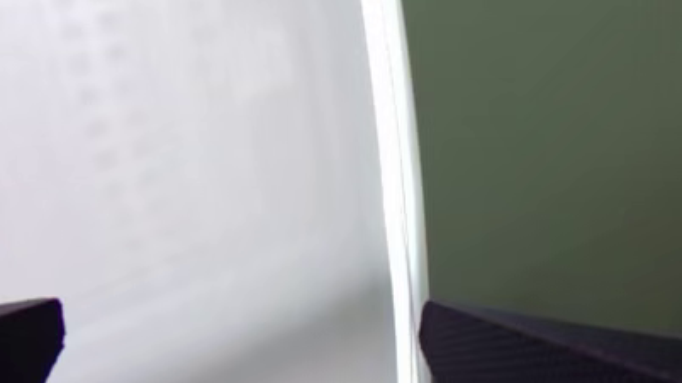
Along the camera's viewing axis, the spot at pixel column 26, row 146 is 41 cm out.
The image puts the spot at pixel column 452, row 31 at a depth of 58 cm.
Along the camera's viewing axis, the spot at pixel column 290, row 373 is 63 cm out.
Along the camera's viewing axis, the spot at pixel column 75, row 190 is 44 cm out.
The camera's distance to the spot at pixel column 319, row 136 comes out to 56 cm.
The spot at pixel column 679, row 360 has a depth from the camera of 6 cm.
The camera depth at the spot at pixel column 479, row 233 is 70 cm.
